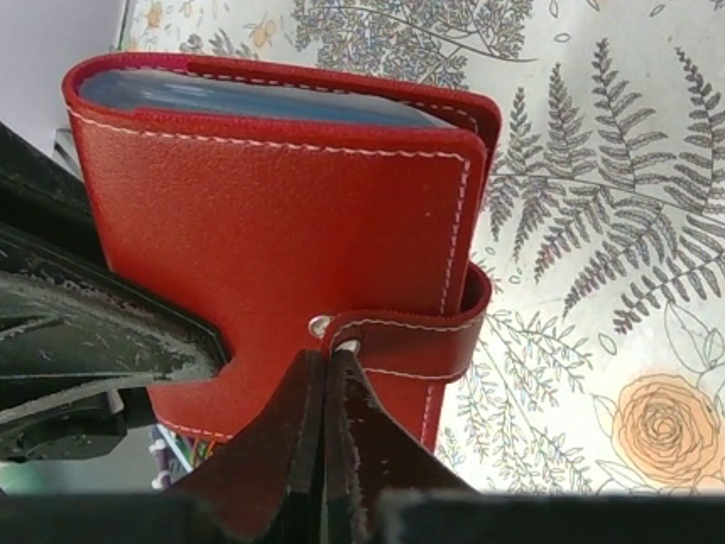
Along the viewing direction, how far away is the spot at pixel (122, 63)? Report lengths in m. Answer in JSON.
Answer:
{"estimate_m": 0.131}
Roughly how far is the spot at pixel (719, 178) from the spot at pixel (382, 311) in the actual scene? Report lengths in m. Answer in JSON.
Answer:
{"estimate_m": 0.152}
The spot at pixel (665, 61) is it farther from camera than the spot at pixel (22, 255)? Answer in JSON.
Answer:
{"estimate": true}
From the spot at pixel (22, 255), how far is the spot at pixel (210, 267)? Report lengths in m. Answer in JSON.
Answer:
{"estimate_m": 0.040}
